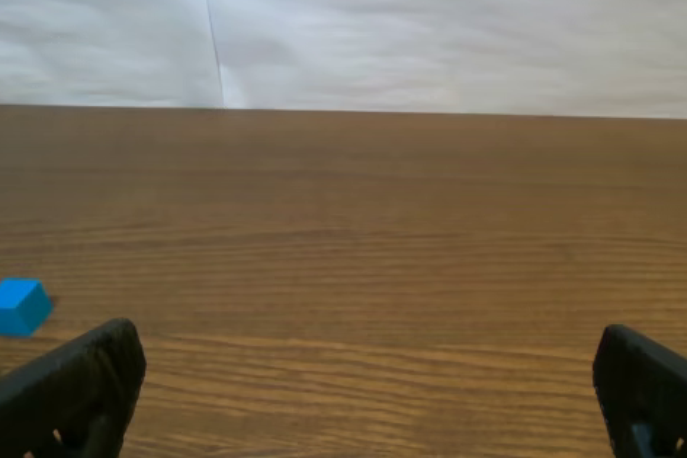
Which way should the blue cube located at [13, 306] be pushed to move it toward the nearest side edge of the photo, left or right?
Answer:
left
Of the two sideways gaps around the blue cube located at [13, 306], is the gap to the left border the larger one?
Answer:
no
